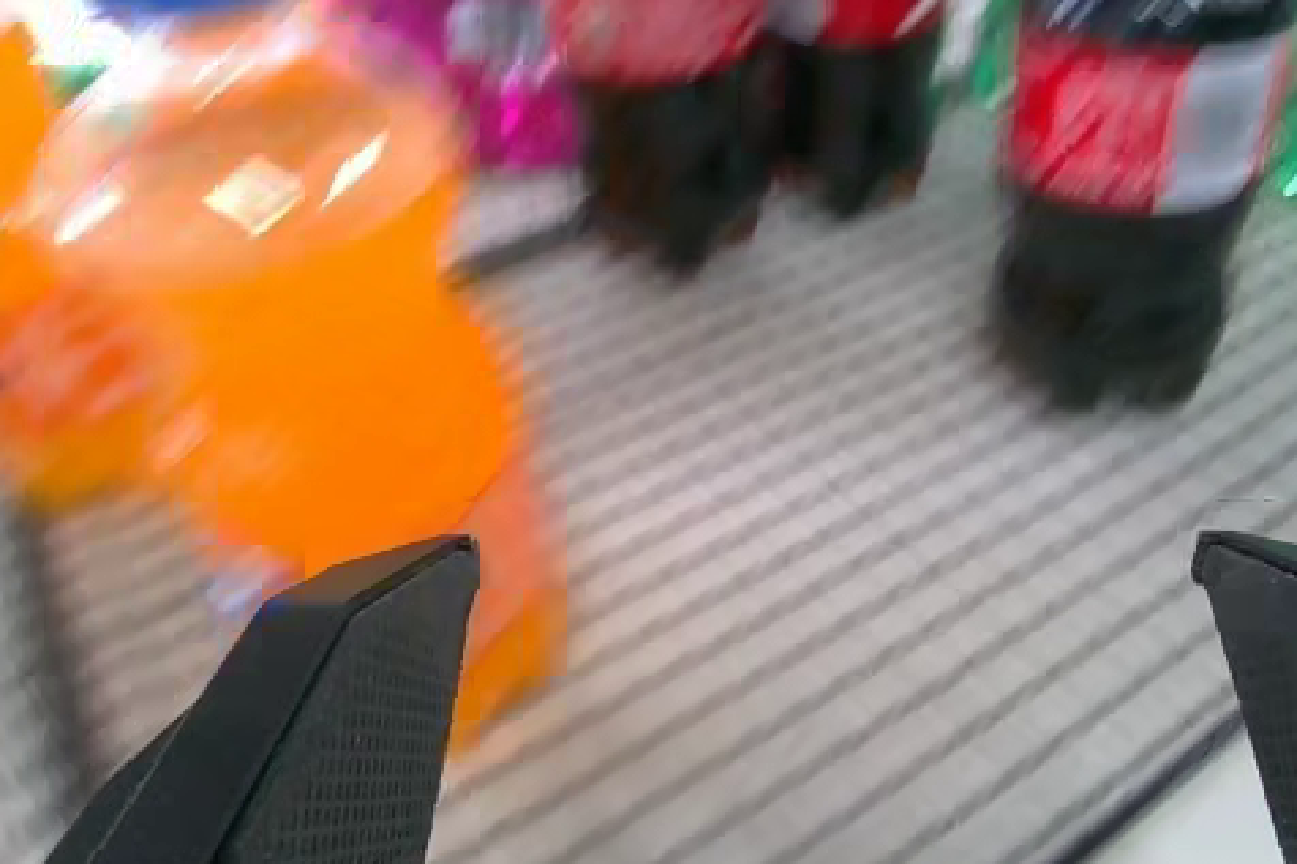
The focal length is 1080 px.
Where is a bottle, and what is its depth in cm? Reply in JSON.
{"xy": [1137, 124], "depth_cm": 23.1}
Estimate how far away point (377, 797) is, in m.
0.079
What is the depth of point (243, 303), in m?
0.150
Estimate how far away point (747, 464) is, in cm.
27.7
